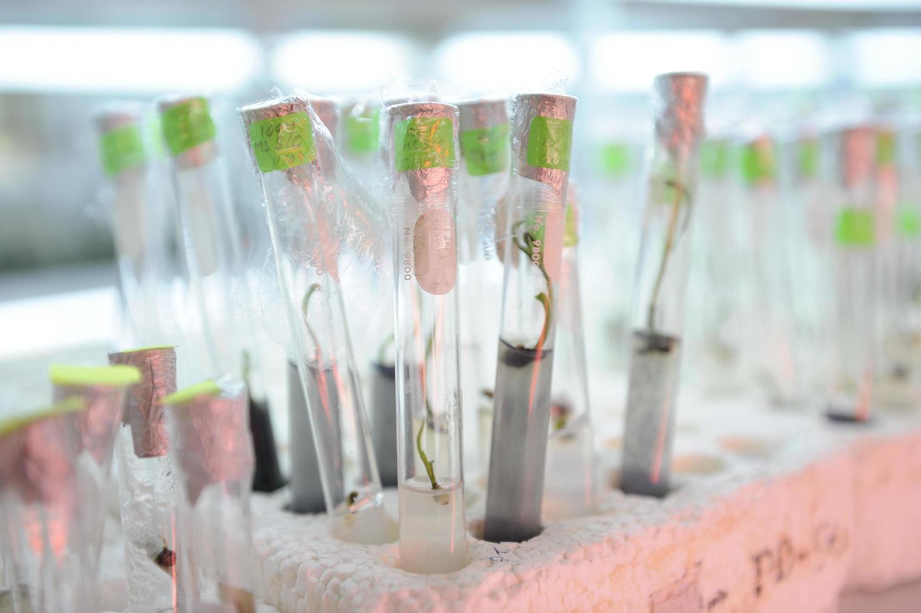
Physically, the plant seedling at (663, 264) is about 6.7 cm in length.
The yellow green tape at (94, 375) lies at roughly 25.4 cm from the camera.
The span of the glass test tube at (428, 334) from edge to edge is 1.9 cm.
